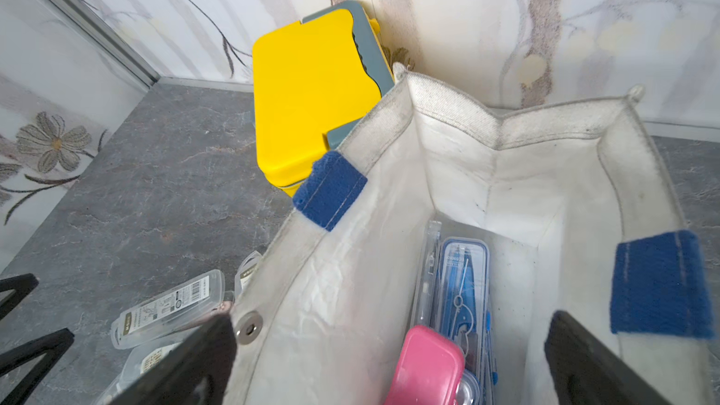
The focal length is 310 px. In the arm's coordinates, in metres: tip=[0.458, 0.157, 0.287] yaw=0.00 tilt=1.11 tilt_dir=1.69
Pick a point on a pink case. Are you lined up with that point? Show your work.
Pink case: pixel (424, 383)
Spot straight below the gripper: (442, 377)
Error right in the image: about -0.014 m
Error up in the image: about -0.004 m
Image right, in the arm's axes = (cos(yaw), sin(yaw)) = (cos(0.00), sin(0.00)) = (1.000, 0.000)
Image up, in the arm's axes = (-sin(yaw), cos(yaw)) = (0.000, 1.000)
Move = error right * image right + error up * image up = -0.014 * (1.000, 0.000) + (-0.004) * (0.000, 1.000) = (-0.014, -0.004) m
Goal = tip + move = (0.458, 0.157) + (-0.014, -0.004) = (0.444, 0.153) m
Distance to move = sqrt((-0.014)^2 + (-0.004)^2) = 0.015 m
Lined up (within 0.02 m)? 0.015 < 0.02, so yes
